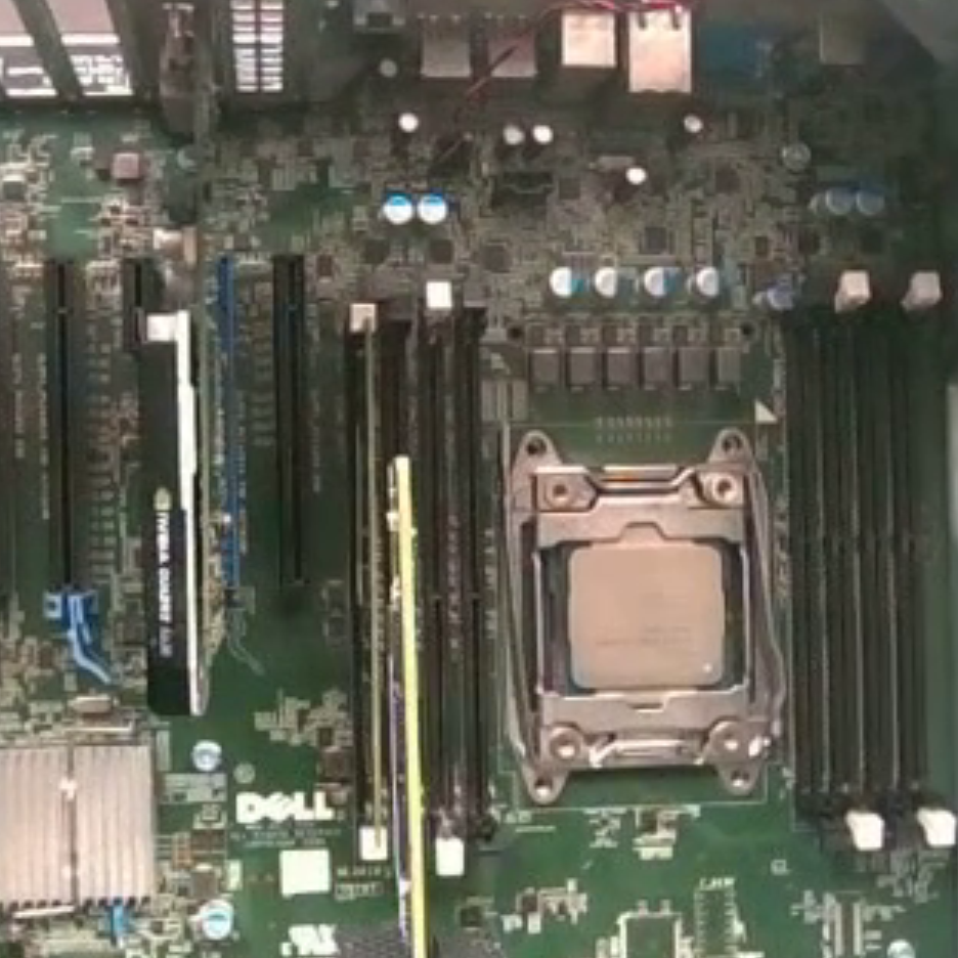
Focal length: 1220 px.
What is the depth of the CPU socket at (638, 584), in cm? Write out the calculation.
Actual size ~ 8.3 cm
Opposite edges: (635, 465), (645, 765)
Apparent size = sqrt((645 - 635)**2 + (765 - 465)**2) = 300 px
Distance from the camera = focal length * actual size / apparent size = 1220 * 8.3 / 300 = 33.8 cm
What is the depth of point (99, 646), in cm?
33.3
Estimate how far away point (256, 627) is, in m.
0.336
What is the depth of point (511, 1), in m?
0.315
